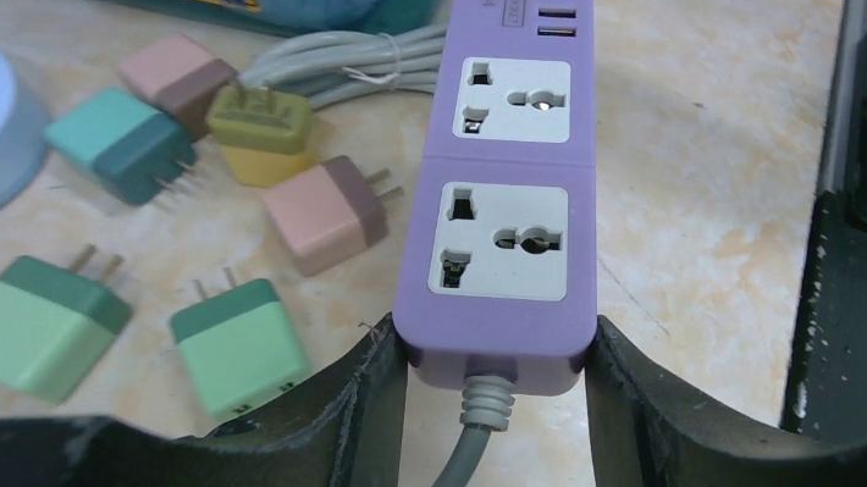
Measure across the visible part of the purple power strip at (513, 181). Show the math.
Physical size ≈ 4.8 cm
Endpoints: (418, 181), (595, 181)
Size in pixels = 595 − 418 = 177 px
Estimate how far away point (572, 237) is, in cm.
13.3
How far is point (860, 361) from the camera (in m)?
0.27
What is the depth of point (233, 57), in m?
0.31
